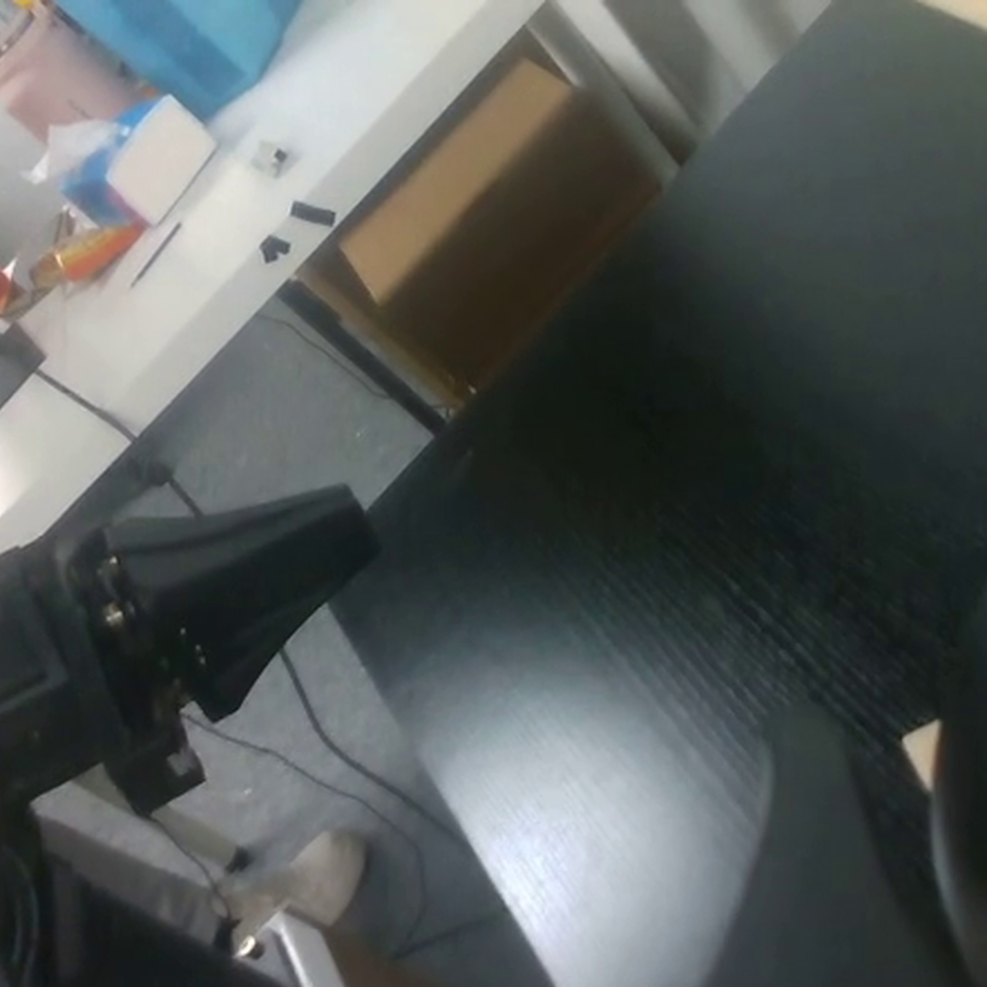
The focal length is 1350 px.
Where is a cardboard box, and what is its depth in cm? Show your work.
Pixel: (483, 235)
Endpoints: (389, 329), (607, 120)
Apparent size = √((607 - 389)² + (329 - 120)²) = 302 px
Actual size ≈ 30.9 cm
Depth = focal length · actual size / apparent size = 1350 · 30.9 / 302 = 138.1 cm
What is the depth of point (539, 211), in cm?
140.6
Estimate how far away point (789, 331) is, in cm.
61.5
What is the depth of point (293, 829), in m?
1.60
